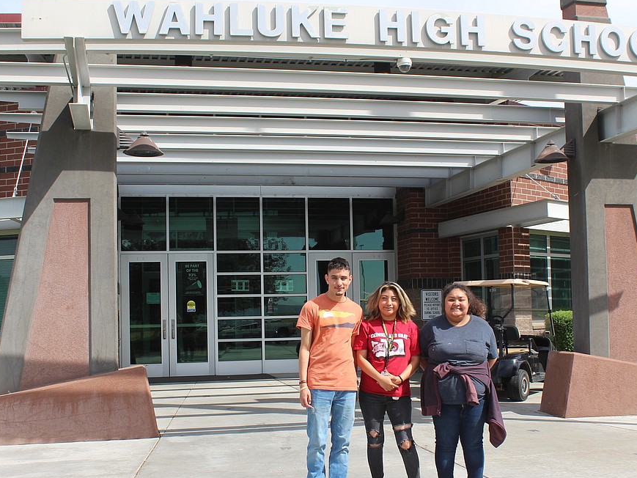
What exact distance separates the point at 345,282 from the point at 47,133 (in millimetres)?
4937

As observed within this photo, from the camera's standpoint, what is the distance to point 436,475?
20.1 ft

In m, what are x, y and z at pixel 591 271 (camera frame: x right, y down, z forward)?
(3.55, 0.42, 9.35)

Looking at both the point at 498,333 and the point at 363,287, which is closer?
the point at 498,333

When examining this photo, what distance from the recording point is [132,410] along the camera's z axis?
317 inches

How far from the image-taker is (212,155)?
11695 millimetres

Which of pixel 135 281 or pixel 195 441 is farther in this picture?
pixel 135 281

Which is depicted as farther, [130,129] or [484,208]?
[484,208]

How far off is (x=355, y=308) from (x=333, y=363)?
47cm

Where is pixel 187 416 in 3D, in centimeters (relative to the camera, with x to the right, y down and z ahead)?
(-174, 235, 966)

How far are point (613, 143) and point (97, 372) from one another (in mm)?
7144

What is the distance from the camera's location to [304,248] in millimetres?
15536

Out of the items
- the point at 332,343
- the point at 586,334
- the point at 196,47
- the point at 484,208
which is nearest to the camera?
the point at 332,343

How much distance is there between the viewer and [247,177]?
47.4 ft

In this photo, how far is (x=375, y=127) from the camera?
10.3 m

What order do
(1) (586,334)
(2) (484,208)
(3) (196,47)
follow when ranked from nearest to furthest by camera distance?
(3) (196,47), (1) (586,334), (2) (484,208)

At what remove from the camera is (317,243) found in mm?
15601

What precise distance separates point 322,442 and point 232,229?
10.6m

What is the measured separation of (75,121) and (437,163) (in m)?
6.11

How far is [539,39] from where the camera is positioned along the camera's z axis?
7945 millimetres

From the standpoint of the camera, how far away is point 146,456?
7.11m

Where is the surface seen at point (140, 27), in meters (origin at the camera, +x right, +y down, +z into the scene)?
(-1.77, -2.10, 7.34)

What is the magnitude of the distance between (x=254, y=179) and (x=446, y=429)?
9.99 metres
